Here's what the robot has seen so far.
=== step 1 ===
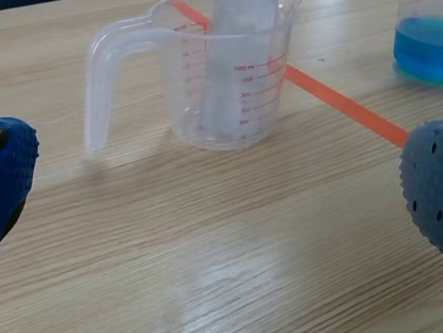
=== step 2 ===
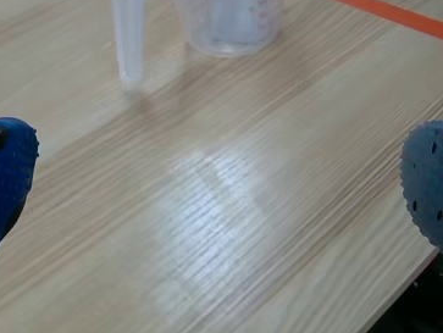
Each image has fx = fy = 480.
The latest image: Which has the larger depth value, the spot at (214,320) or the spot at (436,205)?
the spot at (214,320)
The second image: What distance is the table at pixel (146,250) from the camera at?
0.25 metres
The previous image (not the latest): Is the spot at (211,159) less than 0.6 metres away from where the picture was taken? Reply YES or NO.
YES
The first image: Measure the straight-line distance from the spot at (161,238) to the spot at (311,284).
0.08 metres
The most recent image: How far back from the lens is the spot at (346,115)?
0.31 metres
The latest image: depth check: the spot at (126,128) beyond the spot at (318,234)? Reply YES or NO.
YES
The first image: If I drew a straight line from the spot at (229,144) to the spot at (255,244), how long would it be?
0.08 metres
